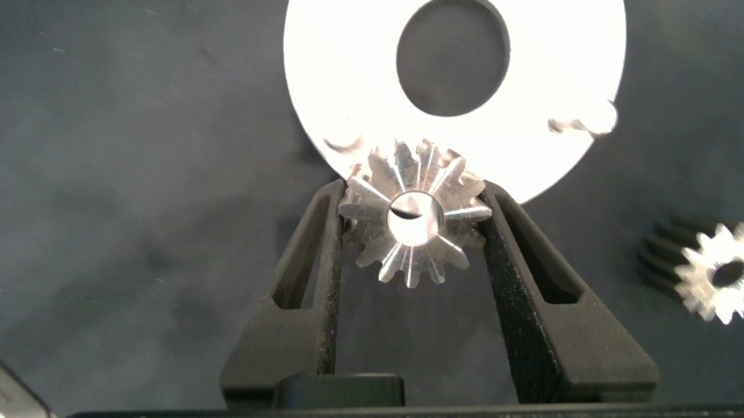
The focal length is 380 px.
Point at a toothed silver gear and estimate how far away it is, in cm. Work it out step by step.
Position in the image: (714, 301)
Opposite edges: (709, 237), (709, 321)
Size in pixels = 321 − 237 = 84 px
Real size ≈ 3.6 cm
Depth = focal length × real size ÷ size in pixels = 380 × 3.6 ÷ 84 = 16.3 cm
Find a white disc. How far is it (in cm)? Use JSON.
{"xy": [357, 112], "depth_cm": 16.1}
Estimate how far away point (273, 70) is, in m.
0.17
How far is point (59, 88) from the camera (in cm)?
17.0
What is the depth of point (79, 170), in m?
0.18
